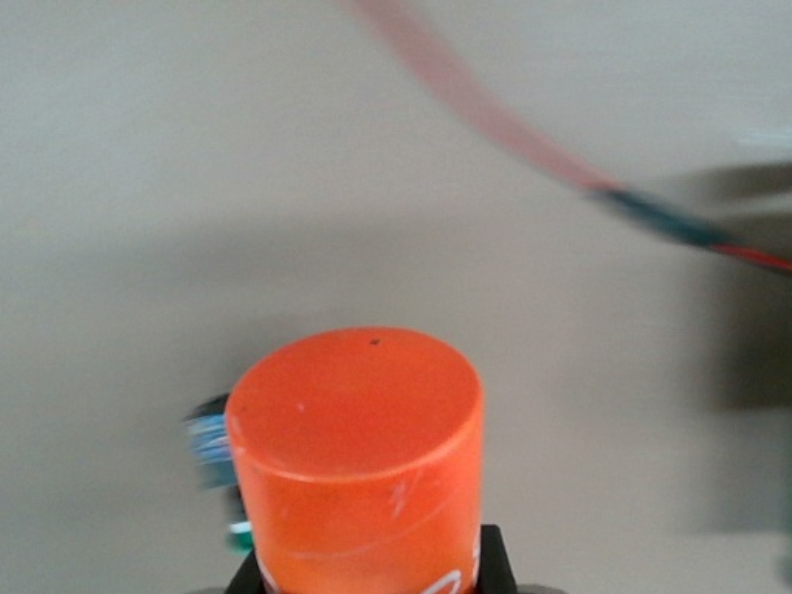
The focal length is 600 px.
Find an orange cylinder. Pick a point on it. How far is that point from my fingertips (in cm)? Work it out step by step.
Where the fingertips would meet: at (382, 556), depth ≈ 16.4 cm
Orange cylinder: at (355, 424), depth ≈ 9.9 cm
Ahead = object depth - fingertip depth = 9.9 - 16.4 = -6.5 cm
Right of the fingertips ≈ 0.0 cm
Down from the fingertips ≈ -4.7 cm
Straight-line distance = sqrt(ahead^2 + right^2 + down^2) = sqrt((-6.5)^2 + 0.0^2 + (-4.7)^2) = 8.0 cm
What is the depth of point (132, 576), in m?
0.36
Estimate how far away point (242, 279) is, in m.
0.29
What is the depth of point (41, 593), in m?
0.37
